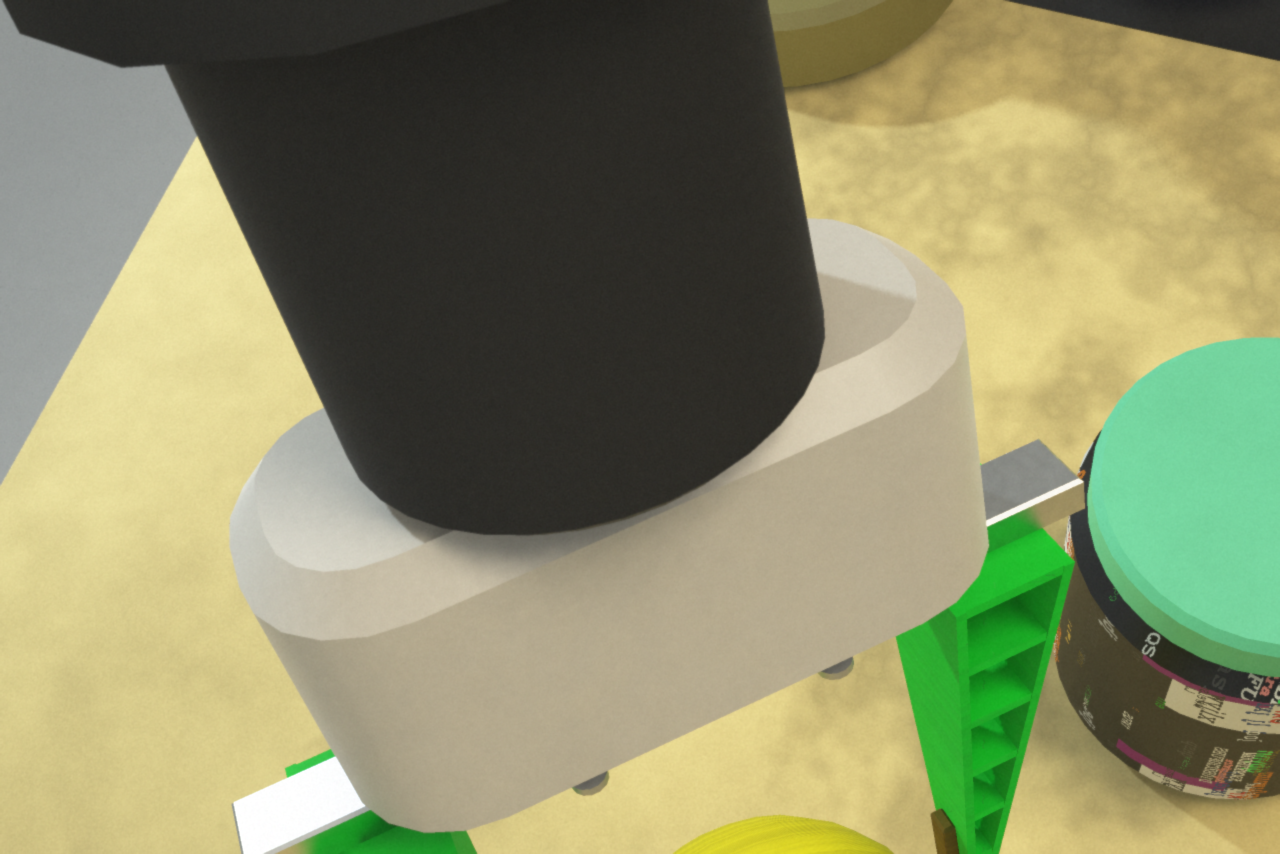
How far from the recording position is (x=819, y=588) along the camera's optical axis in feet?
0.568

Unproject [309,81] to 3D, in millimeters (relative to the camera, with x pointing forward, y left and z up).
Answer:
(117, 26, 27)

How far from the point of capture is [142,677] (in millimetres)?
454

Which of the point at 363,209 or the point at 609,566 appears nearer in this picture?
the point at 363,209

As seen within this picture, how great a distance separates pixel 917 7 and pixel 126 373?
0.976ft

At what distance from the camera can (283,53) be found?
0.105 metres

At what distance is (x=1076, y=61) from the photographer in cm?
50.5

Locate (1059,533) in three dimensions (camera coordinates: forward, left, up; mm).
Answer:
(423, -119, -30)

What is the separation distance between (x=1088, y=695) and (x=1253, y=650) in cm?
7.6

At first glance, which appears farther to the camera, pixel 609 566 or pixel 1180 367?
pixel 1180 367

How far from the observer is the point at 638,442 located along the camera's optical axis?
0.464 feet

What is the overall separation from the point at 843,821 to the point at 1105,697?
0.078m

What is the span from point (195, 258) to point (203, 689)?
165 mm

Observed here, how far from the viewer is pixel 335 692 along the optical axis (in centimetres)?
16.1

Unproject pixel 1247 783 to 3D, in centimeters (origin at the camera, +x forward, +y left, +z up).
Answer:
(36.2, -14.7, -8.6)

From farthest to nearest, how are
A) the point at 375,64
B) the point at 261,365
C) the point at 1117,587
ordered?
the point at 261,365 → the point at 1117,587 → the point at 375,64

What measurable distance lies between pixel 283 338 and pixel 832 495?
0.374m

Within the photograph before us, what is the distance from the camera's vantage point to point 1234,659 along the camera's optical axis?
0.306 metres

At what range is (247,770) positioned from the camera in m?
0.433

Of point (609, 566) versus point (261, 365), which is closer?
point (609, 566)

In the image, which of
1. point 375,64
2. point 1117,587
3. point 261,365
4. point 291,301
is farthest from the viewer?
point 261,365

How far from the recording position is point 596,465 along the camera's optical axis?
0.142 m

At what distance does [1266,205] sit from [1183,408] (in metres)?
0.169
